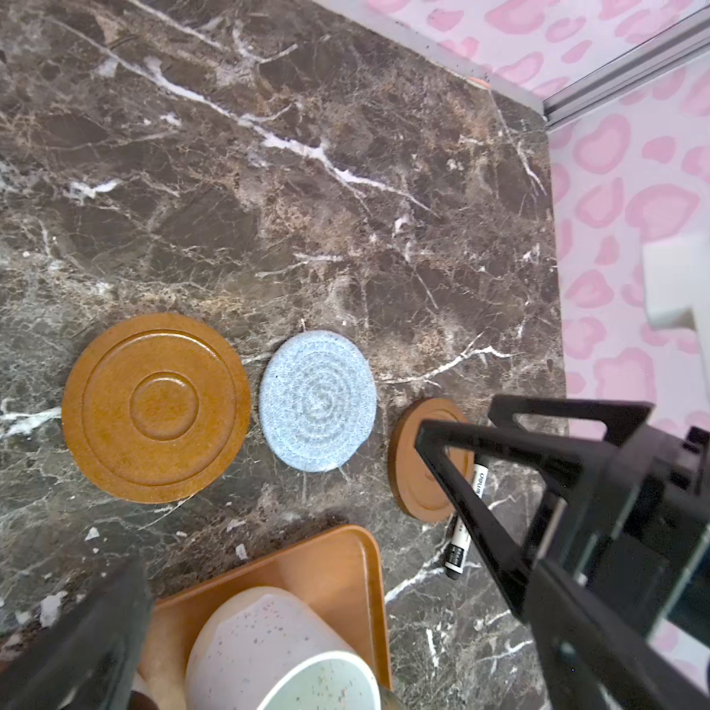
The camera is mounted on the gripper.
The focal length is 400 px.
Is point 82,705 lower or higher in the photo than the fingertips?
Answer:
lower
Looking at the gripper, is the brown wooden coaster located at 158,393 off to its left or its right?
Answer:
left
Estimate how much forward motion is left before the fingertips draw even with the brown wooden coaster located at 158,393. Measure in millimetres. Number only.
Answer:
149
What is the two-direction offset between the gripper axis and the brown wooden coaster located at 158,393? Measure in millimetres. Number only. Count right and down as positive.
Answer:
-110, 44
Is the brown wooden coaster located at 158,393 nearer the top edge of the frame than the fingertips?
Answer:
yes
